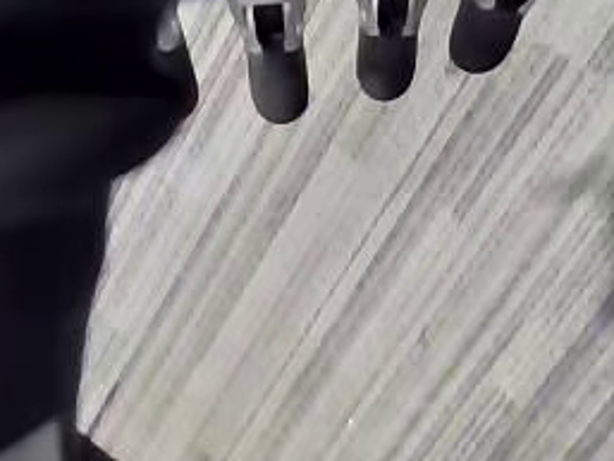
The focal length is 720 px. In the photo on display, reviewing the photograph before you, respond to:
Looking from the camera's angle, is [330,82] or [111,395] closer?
[330,82]

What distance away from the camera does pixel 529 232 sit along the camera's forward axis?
585 mm

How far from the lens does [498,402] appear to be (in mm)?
603

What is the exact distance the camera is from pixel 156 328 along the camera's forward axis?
2.345 feet

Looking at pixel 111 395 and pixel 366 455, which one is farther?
pixel 111 395

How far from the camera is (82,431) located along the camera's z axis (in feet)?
2.474

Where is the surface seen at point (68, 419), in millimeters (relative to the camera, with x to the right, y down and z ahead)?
(-23, 18, 68)

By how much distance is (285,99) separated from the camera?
0.613 feet

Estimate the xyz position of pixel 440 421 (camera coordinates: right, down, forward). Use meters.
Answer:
(0.115, 0.165, 0.621)

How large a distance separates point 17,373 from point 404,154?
0.571 metres

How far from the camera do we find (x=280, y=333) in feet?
2.190

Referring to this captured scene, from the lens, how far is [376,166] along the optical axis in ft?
2.049

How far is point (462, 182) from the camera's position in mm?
601

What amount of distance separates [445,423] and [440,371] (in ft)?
0.150

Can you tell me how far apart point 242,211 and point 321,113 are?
118 millimetres

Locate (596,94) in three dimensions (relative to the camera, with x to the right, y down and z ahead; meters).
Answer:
(0.219, -0.103, 0.554)

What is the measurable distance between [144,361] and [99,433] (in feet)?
0.324

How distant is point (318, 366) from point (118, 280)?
0.739 ft

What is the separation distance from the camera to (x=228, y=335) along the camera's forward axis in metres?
0.687

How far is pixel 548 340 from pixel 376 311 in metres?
0.144

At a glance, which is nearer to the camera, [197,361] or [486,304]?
[486,304]
